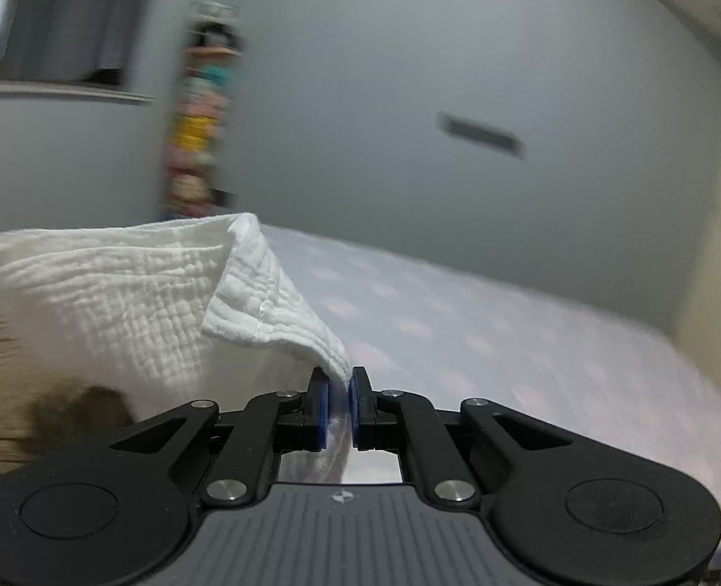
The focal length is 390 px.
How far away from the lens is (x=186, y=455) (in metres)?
0.07

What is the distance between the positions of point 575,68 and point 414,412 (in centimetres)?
215.4

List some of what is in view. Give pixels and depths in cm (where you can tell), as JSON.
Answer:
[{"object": "polka-dot bedsheet", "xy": [470, 322], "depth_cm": 88.0}, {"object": "white crinkled cotton garment", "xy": [132, 296]}]

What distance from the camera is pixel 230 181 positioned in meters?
1.94

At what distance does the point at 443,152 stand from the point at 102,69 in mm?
1674

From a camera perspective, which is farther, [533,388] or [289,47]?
[289,47]

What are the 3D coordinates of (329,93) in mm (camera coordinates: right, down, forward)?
(-142, -976, 1721)

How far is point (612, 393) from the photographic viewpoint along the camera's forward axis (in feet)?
2.25

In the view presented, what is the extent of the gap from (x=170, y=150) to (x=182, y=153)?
0.278 feet

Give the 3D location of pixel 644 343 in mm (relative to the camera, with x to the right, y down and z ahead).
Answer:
(976, 178, 1062)

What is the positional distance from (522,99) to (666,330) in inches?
63.74

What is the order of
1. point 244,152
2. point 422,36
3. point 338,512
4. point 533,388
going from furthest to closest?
point 244,152 > point 422,36 > point 533,388 > point 338,512

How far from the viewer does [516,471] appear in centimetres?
6.3

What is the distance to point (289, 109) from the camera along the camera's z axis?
69.54 inches

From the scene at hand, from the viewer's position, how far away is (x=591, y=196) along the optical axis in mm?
1704

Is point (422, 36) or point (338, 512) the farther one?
point (422, 36)

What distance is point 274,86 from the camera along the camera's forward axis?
173.5 centimetres

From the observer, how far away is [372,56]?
5.391 ft
